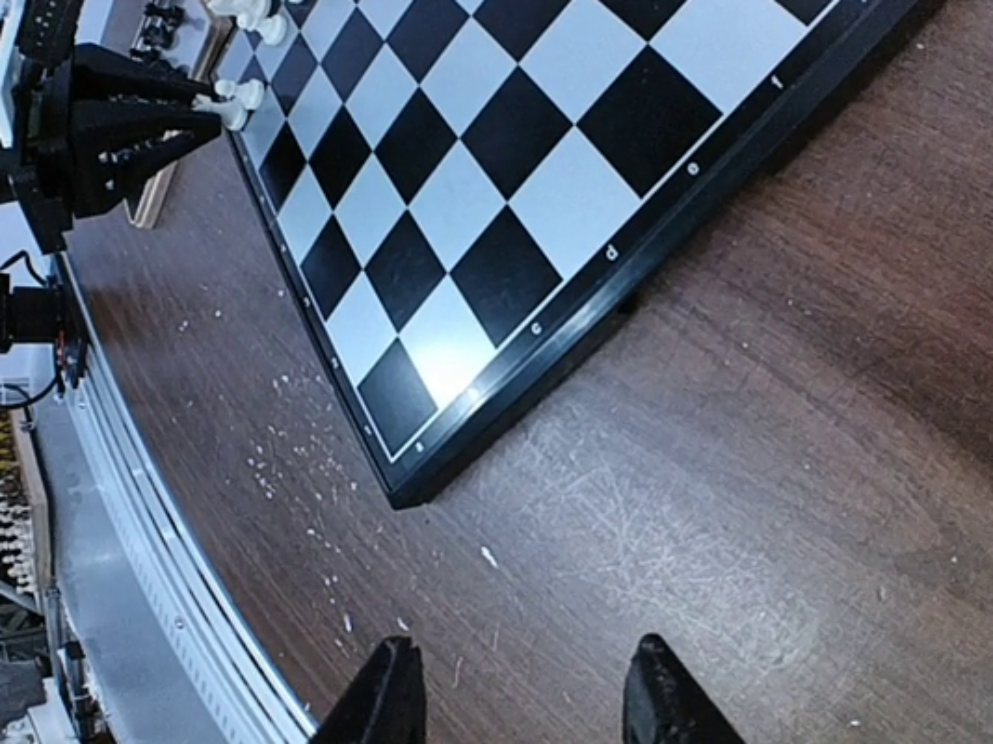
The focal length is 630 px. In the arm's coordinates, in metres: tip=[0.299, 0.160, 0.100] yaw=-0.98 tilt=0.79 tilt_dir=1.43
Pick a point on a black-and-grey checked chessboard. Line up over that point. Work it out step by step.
Black-and-grey checked chessboard: at (525, 79)
Spot straight below the gripper: (716, 537)
Offset right in the image ≈ -0.045 m
Offset up in the image ≈ 0.137 m
Image right, in the arm's axes = (cos(yaw), sin(yaw)) = (cos(-0.98), sin(-0.98)) = (0.557, -0.830)
Image up, in the arm's axes = (-sin(yaw), cos(yaw)) = (0.830, 0.557)
Move = offset right · image right + offset up · image up = -0.045 · (0.557, -0.830) + 0.137 · (0.830, 0.557) = (0.089, 0.114) m
Goal = tip + move = (0.299, 0.160) + (0.089, 0.114) = (0.388, 0.274) m
Length of the move = √(0.089² + 0.114²) = 0.145 m
Lined up before moving (within 0.02 m)? 0.145 ≥ 0.02, so no
